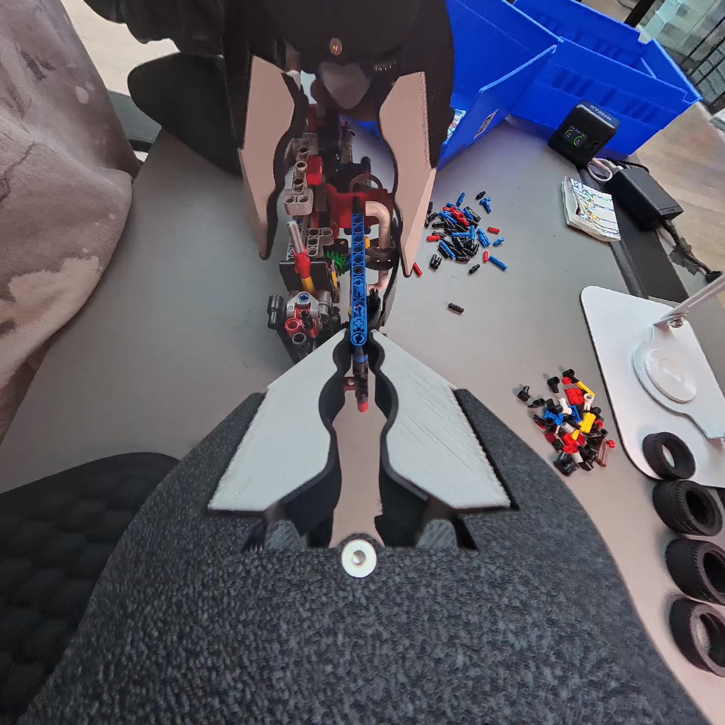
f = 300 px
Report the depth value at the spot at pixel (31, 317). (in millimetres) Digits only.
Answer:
197
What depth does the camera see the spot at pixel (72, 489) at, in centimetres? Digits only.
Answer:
16.4
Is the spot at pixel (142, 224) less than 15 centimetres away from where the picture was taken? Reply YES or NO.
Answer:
NO
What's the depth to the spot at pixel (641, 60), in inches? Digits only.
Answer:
23.0
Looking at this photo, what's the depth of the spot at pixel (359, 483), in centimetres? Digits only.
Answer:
22.1
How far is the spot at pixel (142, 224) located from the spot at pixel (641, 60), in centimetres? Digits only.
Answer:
91.9
